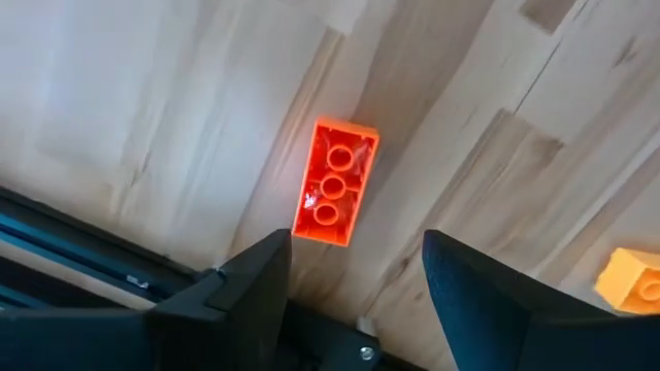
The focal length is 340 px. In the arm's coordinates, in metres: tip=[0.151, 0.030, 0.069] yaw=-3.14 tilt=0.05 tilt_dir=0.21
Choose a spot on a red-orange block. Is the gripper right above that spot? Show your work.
Red-orange block: pixel (335, 183)
Where the gripper would land: (358, 179)
Gap right in the picture ≈ -0.012 m
Gap up in the picture ≈ -0.003 m
Picture right, in the arm's axes = (cos(yaw), sin(yaw)) = (cos(-3.14), sin(-3.14)) = (-1.000, -0.002)
Picture up, in the arm's axes = (-sin(yaw), cos(yaw)) = (0.002, -1.000)
Move = gap right × picture right + gap up × picture up = -0.012 × (-1.000, -0.002) + (-0.003) × (0.002, -1.000) = (0.012, 0.003) m
Goal = tip + move = (0.151, 0.030) + (0.012, 0.003) = (0.163, 0.033) m
Length of the move = √(0.012² + 0.003²) = 0.012 m
Lined up (within 0.02 m)? 0.012 < 0.02, so yes
